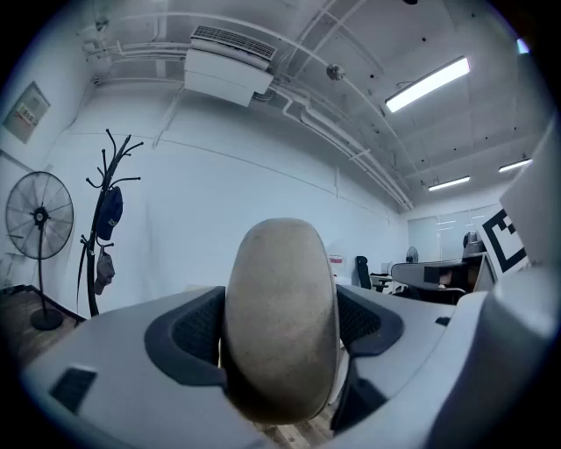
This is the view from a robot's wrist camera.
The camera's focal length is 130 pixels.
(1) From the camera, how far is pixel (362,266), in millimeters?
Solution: about 2314 millimeters
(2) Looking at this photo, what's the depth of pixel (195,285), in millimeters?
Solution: about 1122 millimeters
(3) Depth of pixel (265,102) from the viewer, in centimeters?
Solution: about 161.9 centimeters
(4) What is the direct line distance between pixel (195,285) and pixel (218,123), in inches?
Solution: about 78.7 inches
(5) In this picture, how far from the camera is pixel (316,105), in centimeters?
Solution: about 187.4 centimeters
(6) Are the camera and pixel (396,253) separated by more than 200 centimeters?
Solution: yep
